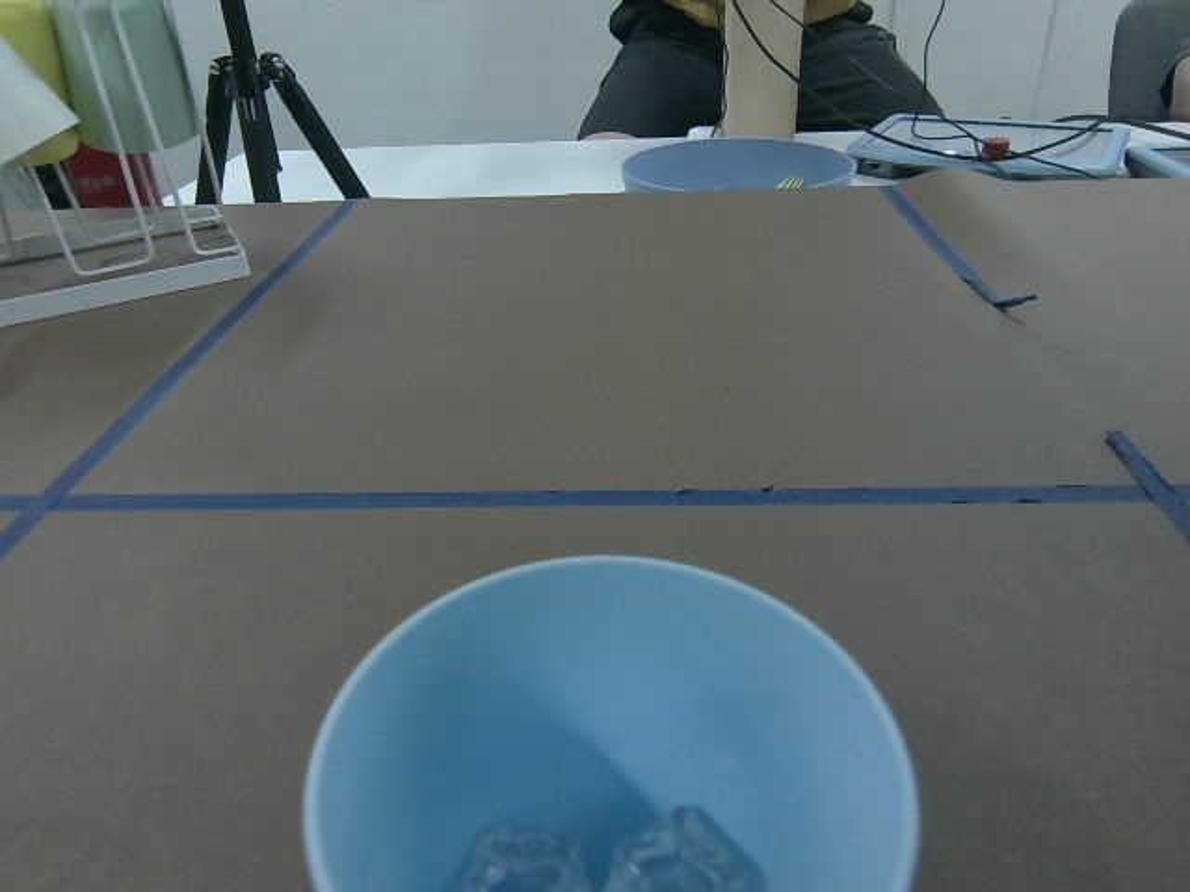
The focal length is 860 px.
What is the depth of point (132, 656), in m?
0.25
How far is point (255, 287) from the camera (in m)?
0.51
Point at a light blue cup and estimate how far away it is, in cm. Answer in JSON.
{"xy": [577, 697], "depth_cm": 14.9}
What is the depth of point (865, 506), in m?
0.30
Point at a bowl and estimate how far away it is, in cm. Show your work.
Location: (700, 166)
Opposite edges: (621, 164), (854, 164)
Apparent span = 854 − 621 = 233 px
Real span ≈ 19.8 cm
Depth = focal length × real span ÷ apparent span = 860 × 19.8 ÷ 233 = 73.1 cm
